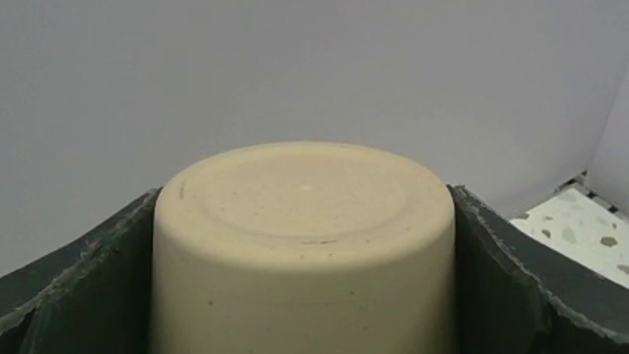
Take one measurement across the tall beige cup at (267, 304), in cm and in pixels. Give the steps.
Actual span ≈ 5.4 cm
Edge pixels: (152, 304), (453, 304)
Span in pixels = 453 - 152 = 301 px
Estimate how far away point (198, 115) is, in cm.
36.0
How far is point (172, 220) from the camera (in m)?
0.102
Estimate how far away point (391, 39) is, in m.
0.429
